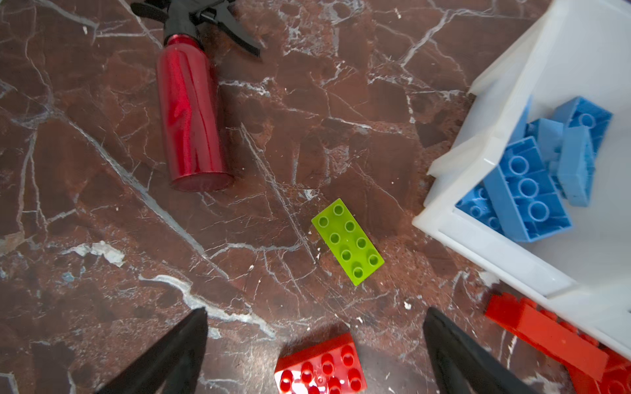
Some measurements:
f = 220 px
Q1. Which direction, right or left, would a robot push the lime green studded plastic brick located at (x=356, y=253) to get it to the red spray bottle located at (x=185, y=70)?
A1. left

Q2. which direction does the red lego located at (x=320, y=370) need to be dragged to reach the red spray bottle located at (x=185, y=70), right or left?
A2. left

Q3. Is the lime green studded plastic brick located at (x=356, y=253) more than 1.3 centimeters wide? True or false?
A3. true

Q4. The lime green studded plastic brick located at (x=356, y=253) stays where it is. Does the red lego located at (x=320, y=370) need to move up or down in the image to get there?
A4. up

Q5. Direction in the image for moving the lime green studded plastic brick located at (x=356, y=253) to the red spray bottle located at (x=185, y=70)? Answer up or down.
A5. up

